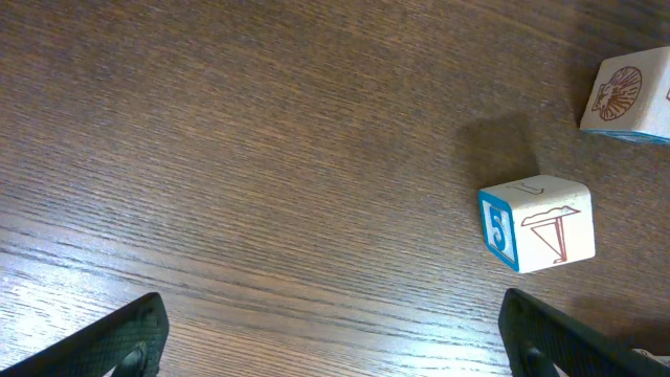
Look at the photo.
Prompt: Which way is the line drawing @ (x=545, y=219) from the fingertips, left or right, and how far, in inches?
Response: right by 3

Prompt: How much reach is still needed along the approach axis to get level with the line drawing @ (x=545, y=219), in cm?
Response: 4

